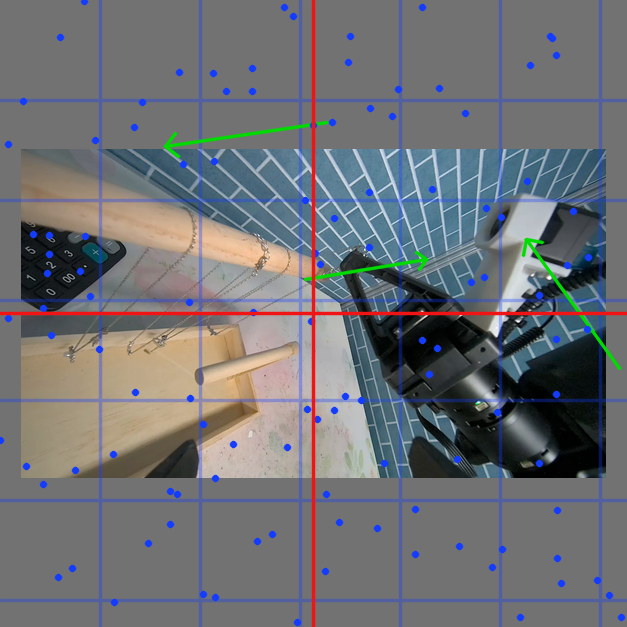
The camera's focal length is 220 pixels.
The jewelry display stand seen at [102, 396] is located 26.4 centimetres from the end effector's fingertips.
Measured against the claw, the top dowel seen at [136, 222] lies left.
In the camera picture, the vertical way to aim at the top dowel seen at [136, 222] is up.
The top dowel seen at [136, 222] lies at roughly 7.8 centimetres from the camera.
